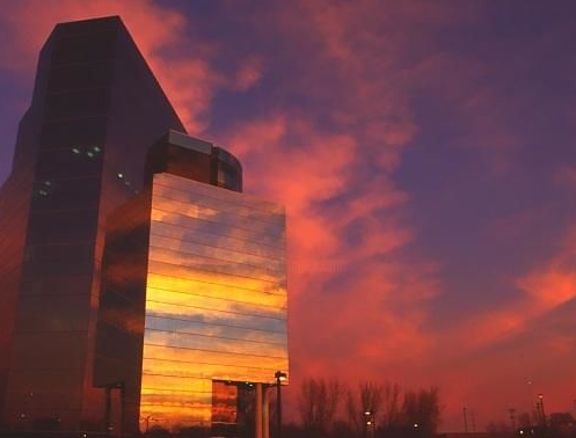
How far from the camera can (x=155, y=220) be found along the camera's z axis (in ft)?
253

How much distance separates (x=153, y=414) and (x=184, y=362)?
670 cm

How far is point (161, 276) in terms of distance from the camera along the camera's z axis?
7505cm

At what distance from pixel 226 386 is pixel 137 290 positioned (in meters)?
16.2

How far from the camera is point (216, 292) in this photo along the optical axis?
78075 mm

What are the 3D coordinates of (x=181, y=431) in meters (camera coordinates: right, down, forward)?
(-12.09, 24.13, 71.64)

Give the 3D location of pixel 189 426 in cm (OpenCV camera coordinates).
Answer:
(-1131, 2389, 7252)

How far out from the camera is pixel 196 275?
254 ft

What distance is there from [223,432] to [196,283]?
18553 mm

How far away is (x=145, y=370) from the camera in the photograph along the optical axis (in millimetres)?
71013

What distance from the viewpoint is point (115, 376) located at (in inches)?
3109

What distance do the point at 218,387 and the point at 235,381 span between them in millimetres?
2263

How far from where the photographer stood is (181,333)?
74235mm

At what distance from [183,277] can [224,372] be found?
12.5 meters

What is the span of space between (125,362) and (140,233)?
15.8 metres

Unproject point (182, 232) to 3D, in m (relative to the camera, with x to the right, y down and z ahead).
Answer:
(-13.12, 1.68, 78.38)

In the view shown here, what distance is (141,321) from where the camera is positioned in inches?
2885

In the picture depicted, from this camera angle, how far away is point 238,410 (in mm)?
79774
